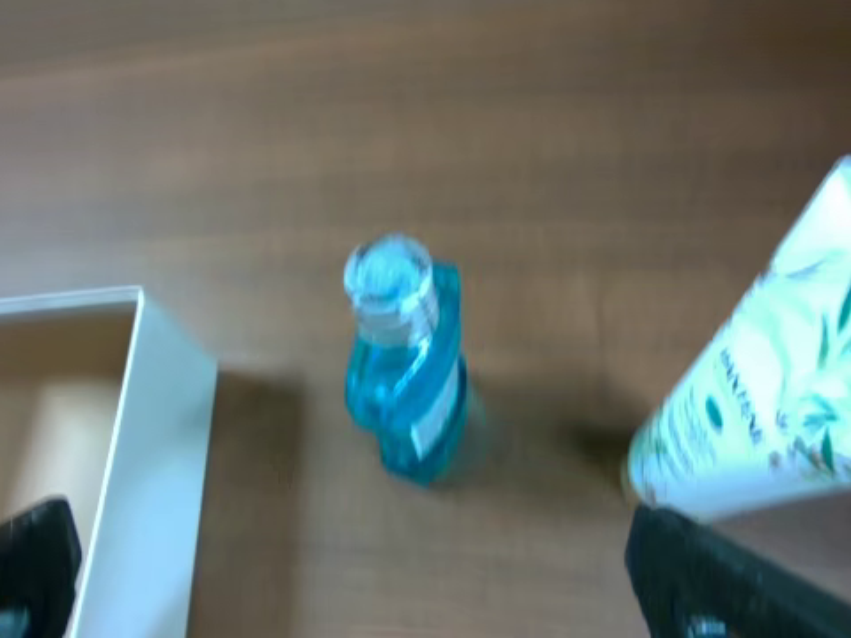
Q: If a robot mixed up left and right and fetched what it thought was the left one of the blue mouthwash bottle at (405, 380) and the white Pantene tube at (795, 417) in this image, which would it bring, the blue mouthwash bottle at (405, 380) or the white Pantene tube at (795, 417)?
A: The white Pantene tube
Q: Imagine a barrier running down the right edge of the frame. Which would be nearer to it sideways, the white Pantene tube at (795, 417) or the blue mouthwash bottle at (405, 380)?
A: The white Pantene tube
